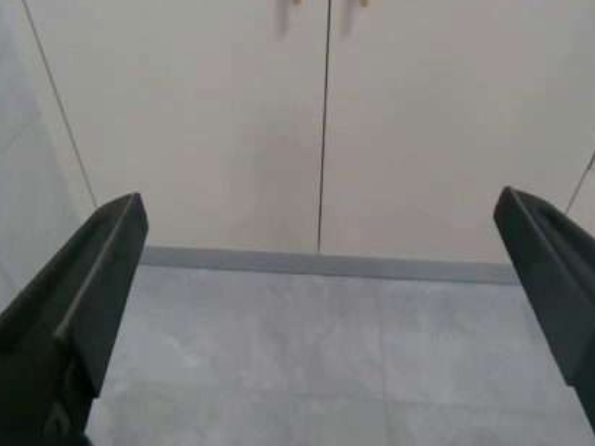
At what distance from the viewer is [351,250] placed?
0.923 meters

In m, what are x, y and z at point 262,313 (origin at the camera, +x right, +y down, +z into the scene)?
(-0.071, 0.184, 0.966)

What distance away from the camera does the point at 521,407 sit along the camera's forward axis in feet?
2.706

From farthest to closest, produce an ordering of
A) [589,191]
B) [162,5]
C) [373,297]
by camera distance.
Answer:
[373,297] → [589,191] → [162,5]

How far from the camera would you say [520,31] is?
62.2 centimetres

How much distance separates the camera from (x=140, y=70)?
68.4cm

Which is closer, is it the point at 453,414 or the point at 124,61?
the point at 124,61

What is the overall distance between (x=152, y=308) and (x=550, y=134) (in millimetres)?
785

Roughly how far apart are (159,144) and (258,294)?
1.281 ft

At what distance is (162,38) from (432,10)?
36.2 centimetres

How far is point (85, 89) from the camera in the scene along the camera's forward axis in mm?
706

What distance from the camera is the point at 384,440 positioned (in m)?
0.783

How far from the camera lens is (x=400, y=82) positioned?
2.227 ft

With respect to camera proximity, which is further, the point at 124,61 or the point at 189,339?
the point at 189,339

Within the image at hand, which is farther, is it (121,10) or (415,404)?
(415,404)

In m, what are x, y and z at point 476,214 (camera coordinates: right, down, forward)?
(0.315, -0.015, 0.839)

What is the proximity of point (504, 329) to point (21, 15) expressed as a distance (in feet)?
3.193

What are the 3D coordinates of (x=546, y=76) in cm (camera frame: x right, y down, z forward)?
(34.5, -20.3, 66.1)

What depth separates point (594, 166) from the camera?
0.758 metres

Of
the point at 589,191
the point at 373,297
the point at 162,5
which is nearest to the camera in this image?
the point at 162,5

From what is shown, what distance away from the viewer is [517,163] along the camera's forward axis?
0.763m

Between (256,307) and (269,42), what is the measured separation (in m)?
0.533

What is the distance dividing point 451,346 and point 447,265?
6.92 inches
